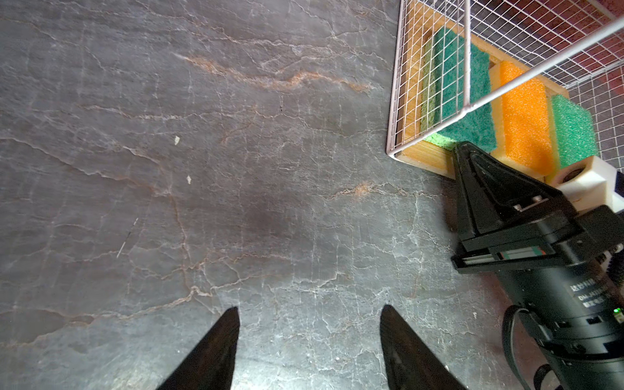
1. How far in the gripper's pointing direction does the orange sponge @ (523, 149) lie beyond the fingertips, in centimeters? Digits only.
16.3
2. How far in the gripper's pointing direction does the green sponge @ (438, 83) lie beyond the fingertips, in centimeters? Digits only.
17.4
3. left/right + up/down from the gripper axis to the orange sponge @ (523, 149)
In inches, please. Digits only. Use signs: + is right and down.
[9.0, -0.9]
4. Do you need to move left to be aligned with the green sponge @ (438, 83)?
No.
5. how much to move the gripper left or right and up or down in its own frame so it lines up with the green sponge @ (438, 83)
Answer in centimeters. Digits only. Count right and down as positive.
[12.9, -8.2]
